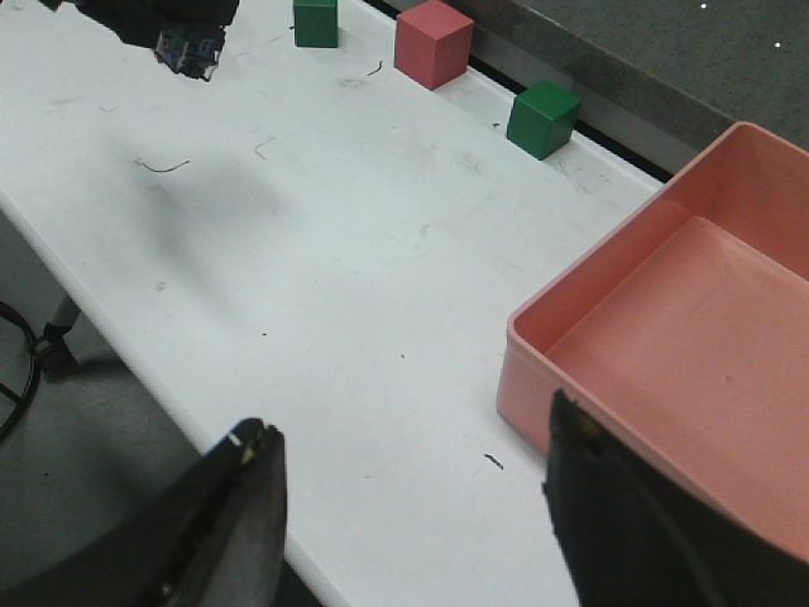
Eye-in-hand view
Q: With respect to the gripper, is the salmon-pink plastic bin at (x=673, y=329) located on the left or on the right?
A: Right!
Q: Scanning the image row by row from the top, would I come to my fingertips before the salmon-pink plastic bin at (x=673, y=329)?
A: No.
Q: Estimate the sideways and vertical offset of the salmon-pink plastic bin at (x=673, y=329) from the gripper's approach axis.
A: Shift 213 millimetres to the right and 136 millimetres down.
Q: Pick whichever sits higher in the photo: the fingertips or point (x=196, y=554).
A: The fingertips are higher in the photo.
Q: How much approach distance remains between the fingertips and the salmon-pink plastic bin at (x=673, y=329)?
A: Something like 363 millimetres.
